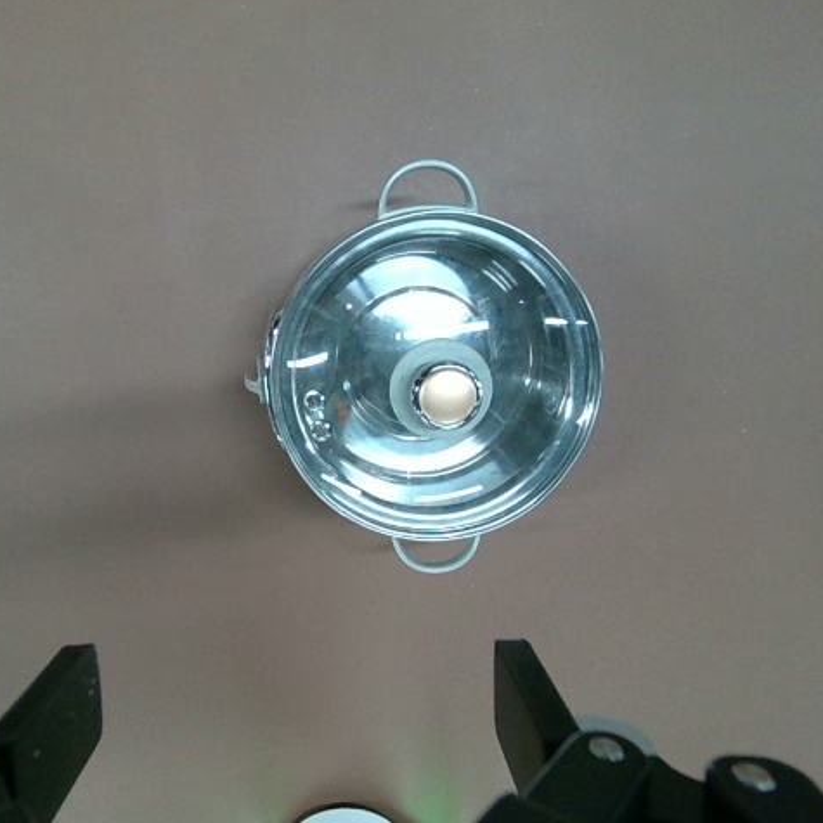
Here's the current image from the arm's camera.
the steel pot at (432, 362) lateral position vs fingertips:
73 mm right.
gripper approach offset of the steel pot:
290 mm.
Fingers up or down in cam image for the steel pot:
Up.
